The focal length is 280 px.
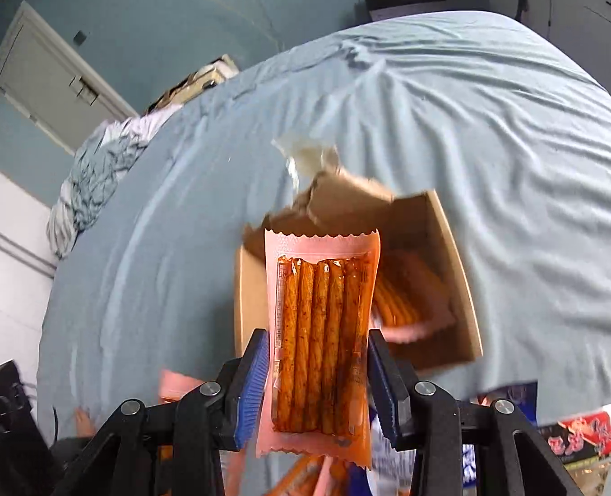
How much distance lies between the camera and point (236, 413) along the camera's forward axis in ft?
0.215

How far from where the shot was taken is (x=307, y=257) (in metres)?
0.123

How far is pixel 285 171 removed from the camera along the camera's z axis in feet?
1.175

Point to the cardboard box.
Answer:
(451, 276)

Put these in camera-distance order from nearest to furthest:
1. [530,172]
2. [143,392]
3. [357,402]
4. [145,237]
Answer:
[357,402]
[530,172]
[143,392]
[145,237]

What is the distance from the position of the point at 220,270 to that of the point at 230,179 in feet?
0.501

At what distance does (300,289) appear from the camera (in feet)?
0.386

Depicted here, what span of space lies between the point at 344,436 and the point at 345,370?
0.030m

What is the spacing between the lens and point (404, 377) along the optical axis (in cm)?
7.5

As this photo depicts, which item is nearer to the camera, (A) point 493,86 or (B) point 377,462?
(B) point 377,462

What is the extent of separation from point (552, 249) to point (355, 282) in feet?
0.704

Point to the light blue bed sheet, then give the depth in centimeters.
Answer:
(520, 140), 23.3 centimeters

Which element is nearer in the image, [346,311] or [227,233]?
[346,311]

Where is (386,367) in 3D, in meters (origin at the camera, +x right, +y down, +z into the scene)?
(0.026, 0.038, 0.081)

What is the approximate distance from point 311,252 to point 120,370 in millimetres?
411

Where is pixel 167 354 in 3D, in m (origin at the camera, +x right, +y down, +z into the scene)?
(-0.182, 0.135, 0.312)

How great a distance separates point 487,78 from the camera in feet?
0.950

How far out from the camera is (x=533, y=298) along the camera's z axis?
17.2 centimetres

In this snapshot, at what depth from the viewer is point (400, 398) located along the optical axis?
6.6 cm
